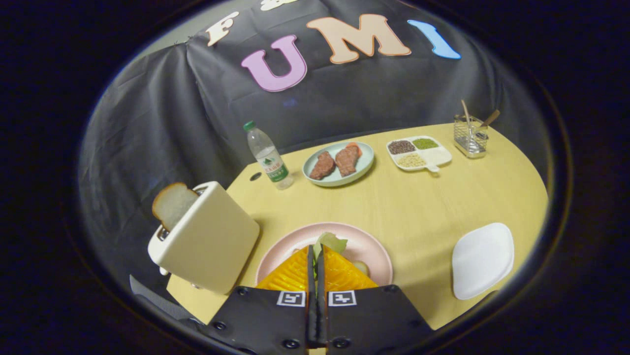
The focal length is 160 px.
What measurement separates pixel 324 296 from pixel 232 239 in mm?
248

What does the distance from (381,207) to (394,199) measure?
35mm

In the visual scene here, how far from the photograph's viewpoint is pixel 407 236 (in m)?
0.22

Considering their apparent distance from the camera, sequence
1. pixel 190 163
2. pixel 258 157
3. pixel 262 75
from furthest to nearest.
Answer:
pixel 190 163, pixel 262 75, pixel 258 157

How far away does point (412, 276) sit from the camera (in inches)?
6.18

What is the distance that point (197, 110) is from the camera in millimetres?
585

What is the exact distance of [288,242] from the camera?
265 mm

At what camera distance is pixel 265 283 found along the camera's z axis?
0.257 ft

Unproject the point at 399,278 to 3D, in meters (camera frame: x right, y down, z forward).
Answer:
(0.110, 0.148, 0.163)

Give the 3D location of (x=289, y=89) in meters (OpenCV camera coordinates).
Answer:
(-0.132, -0.482, 0.597)

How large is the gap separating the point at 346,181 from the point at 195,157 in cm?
74.7

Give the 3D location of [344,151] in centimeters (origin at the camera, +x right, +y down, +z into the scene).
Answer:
(7.7, -11.1, 47.4)

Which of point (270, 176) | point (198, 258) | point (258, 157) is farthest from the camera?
point (270, 176)

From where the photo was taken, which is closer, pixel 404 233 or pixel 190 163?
pixel 404 233

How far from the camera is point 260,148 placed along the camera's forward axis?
0.39m

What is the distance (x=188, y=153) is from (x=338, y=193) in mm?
750

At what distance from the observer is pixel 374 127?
64.8 cm

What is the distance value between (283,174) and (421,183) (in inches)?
14.06

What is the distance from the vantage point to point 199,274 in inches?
6.32

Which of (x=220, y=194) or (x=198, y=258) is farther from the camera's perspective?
(x=220, y=194)

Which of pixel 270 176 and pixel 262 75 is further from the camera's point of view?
pixel 262 75

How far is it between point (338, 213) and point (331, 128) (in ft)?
1.70

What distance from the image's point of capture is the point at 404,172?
356mm
